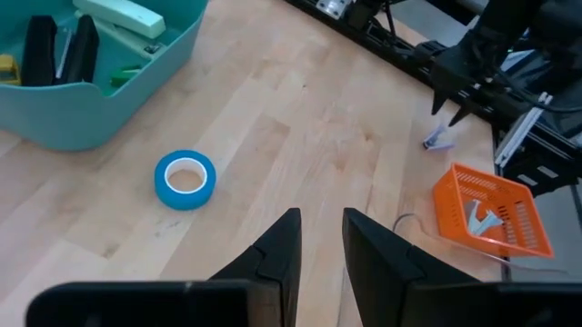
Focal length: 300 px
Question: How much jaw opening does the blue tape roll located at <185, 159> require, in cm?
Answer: About 6.0 centimeters, judging by the image.

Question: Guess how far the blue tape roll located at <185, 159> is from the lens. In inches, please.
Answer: I'd say 12.6 inches.

